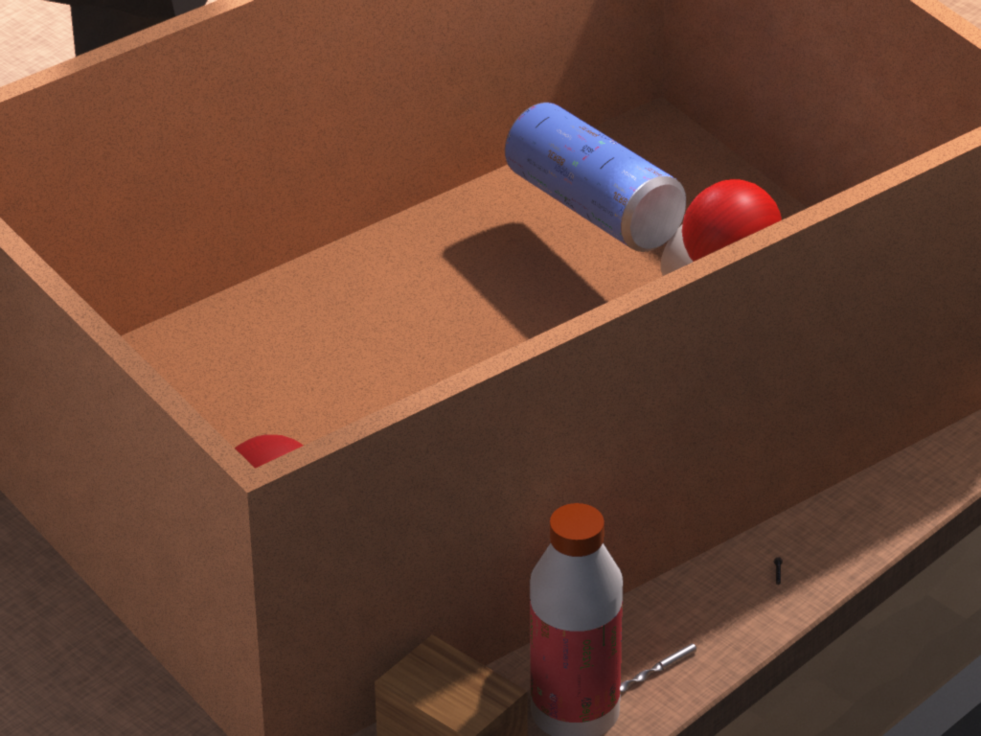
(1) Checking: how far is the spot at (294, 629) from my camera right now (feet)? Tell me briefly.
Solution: About 6.5 ft from the camera.
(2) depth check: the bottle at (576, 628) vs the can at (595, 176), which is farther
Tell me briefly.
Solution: the can
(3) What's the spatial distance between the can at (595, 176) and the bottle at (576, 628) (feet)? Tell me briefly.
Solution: About 1.3 ft.
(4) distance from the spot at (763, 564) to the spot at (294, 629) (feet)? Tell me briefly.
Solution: Looks like 1.1 ft.
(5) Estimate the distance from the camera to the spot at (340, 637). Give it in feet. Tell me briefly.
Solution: Roughly 6.6 ft from the viewpoint.
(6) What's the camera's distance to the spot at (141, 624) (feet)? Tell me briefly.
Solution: Roughly 7.0 ft from the viewpoint.
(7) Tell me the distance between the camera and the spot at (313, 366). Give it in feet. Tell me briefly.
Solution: 7.6 ft from the camera.
